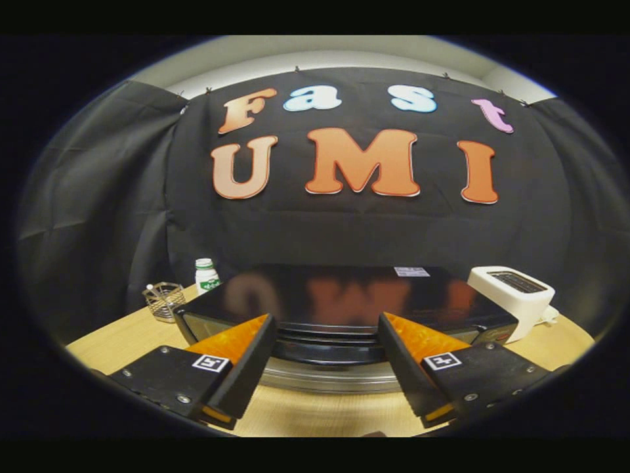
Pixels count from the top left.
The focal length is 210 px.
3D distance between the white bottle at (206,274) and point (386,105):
30.6 inches
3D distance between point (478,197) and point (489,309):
22.5 inches
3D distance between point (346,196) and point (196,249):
26.6 inches
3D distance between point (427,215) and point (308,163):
16.7 inches
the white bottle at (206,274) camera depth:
16.2 inches
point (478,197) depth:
21.4 inches
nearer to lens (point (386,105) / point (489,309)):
point (489,309)
